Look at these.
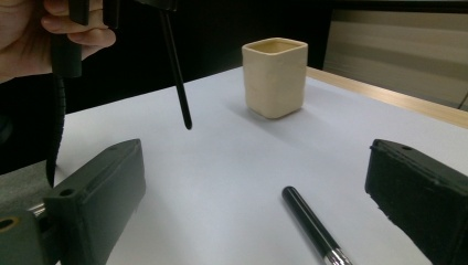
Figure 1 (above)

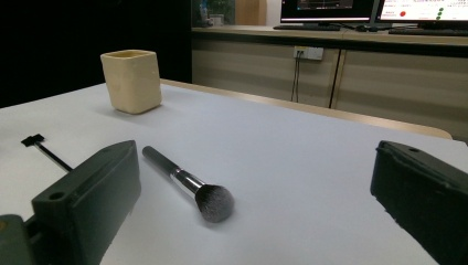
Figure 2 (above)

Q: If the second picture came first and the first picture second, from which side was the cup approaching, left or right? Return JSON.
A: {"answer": "left"}
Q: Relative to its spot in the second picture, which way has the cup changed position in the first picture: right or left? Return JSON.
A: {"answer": "right"}
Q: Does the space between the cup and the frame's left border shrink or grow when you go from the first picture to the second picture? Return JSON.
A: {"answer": "shrink"}
